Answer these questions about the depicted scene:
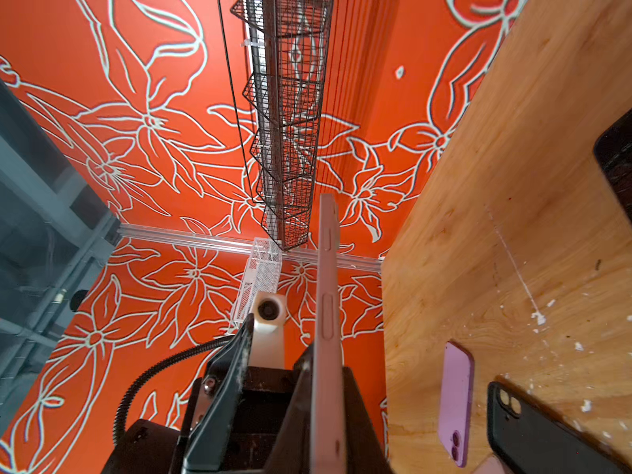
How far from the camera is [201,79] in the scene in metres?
0.525

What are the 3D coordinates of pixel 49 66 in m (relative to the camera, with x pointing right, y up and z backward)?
(-0.526, 0.317, -0.540)

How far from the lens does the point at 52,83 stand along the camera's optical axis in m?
0.568

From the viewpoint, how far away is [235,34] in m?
0.455

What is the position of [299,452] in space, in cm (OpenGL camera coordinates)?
(-0.4, -4.6, -6.2)

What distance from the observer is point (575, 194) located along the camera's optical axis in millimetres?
248

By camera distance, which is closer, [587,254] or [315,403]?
[315,403]

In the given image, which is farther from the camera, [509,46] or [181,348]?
[181,348]

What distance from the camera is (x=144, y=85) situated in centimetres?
54.9

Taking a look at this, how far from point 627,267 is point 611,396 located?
0.096 m

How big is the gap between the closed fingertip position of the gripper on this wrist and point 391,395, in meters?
0.716

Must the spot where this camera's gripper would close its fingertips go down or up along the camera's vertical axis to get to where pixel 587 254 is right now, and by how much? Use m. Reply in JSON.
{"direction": "up", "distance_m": 0.033}

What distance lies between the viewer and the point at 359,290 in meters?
0.939

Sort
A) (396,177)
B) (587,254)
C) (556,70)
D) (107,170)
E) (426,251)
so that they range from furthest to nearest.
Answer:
(107,170)
(396,177)
(426,251)
(556,70)
(587,254)

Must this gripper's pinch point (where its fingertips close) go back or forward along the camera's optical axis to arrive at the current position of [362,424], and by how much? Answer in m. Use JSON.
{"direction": "back", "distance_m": 0.027}

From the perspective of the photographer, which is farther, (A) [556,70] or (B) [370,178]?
(B) [370,178]

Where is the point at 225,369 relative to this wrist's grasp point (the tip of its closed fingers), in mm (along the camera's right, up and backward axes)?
(-68, -41, -101)

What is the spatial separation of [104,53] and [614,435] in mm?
841

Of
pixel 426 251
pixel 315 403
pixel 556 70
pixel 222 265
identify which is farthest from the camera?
pixel 222 265

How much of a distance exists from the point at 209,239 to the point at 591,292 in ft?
3.209

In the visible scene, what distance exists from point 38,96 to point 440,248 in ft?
2.961

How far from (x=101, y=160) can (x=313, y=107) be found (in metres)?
0.601

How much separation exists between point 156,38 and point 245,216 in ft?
1.552

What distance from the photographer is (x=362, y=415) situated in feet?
0.233

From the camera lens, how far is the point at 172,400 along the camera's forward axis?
0.737m

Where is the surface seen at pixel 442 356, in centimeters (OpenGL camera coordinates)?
(22.3, -19.5, -46.1)

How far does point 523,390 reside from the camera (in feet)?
0.939
